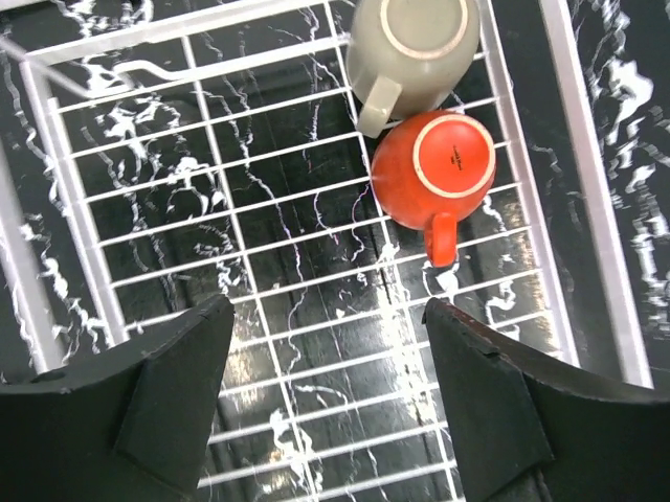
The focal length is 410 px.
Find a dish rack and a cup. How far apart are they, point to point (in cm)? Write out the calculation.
Dish rack: pixel (291, 465), depth: about 29.6 cm
Cup: pixel (412, 47), depth: about 18.5 cm
Offset in the image plane: about 25.8 cm
Depth offset = 29.6 - 18.5 = 11.1 cm
Straight-line distance = sqrt(offset in the image plane^2 + depth offset^2) = sqrt(25.8^2 + 11.1^2) = 28.1 cm
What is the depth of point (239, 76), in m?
0.280
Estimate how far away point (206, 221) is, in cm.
28.5
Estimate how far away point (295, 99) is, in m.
0.281
